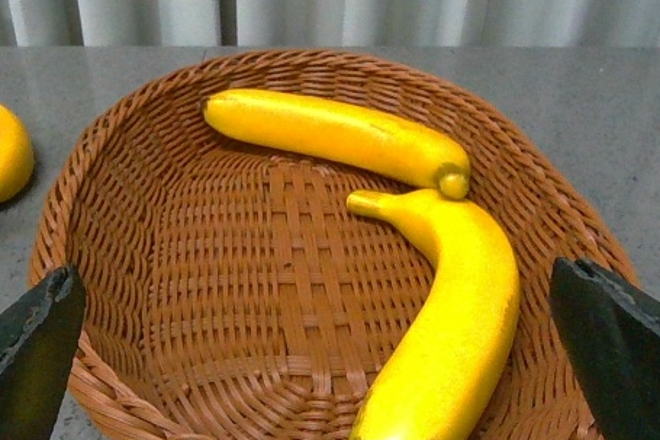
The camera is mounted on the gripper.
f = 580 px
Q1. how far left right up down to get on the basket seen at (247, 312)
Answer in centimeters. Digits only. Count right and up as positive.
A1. [-1.1, -14.6]

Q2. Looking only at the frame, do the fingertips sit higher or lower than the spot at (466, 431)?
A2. higher

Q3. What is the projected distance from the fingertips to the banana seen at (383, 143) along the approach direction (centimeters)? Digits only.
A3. 23.6

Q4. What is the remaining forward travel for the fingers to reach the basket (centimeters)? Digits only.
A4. 13.2

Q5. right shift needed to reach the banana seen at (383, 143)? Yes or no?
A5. yes

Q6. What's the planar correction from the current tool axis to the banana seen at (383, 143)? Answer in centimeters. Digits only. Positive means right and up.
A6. [7.2, -10.8]

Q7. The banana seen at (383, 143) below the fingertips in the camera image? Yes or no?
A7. no

